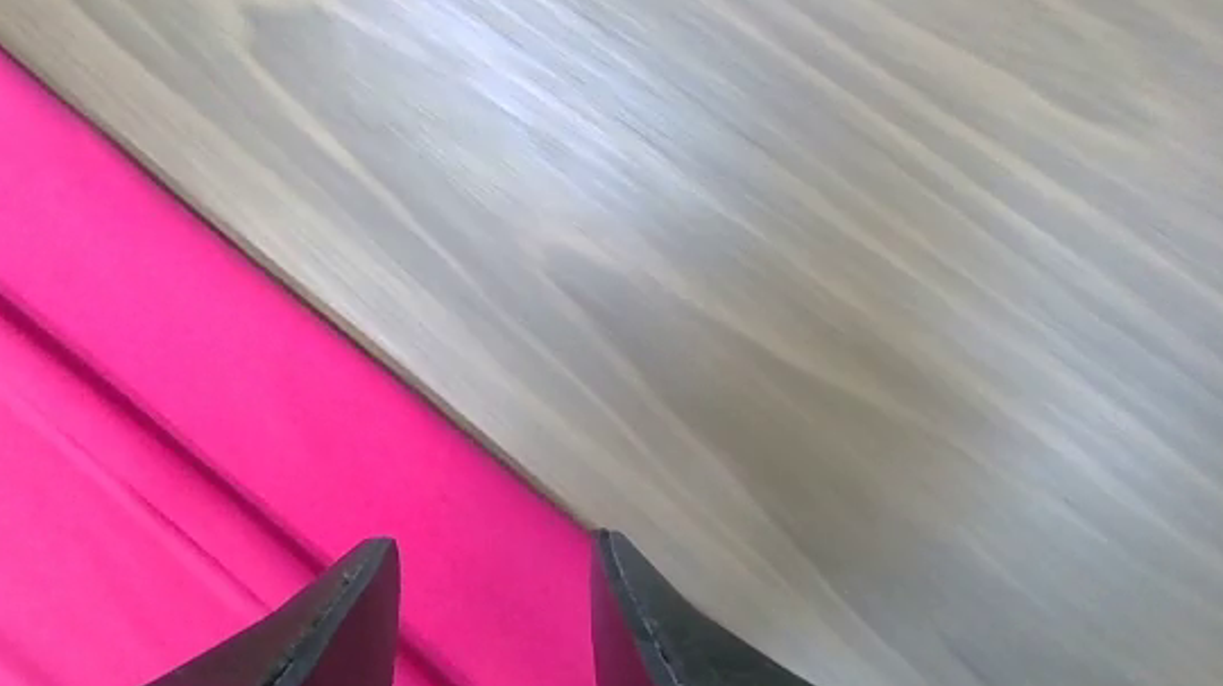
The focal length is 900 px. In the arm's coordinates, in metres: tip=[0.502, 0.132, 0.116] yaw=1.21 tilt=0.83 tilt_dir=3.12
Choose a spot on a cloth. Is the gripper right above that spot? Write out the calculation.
Cloth: at (82, 442)
Where the gripper would land: (616, 478)
Offset right in the image ≈ -0.174 m
Offset up in the image ≈ 0.005 m
Image right, in the arm's axes = (cos(yaw), sin(yaw)) = (cos(1.21), sin(1.21)) = (0.353, 0.936)
Image up, in the arm's axes = (-sin(yaw), cos(yaw)) = (-0.936, 0.353)
Move = offset right × image right + offset up × image up = -0.174 × (0.353, 0.936) + 0.005 × (-0.936, 0.353) = (-0.066, -0.161) m
Target = tip + move = (0.502, 0.132) + (-0.066, -0.161) = (0.436, -0.029) m
Length of the move = √((-0.066)² + (-0.161)²) = 0.174 m
Lined up (within 0.02 m)? 0.174 ≥ 0.02, so no
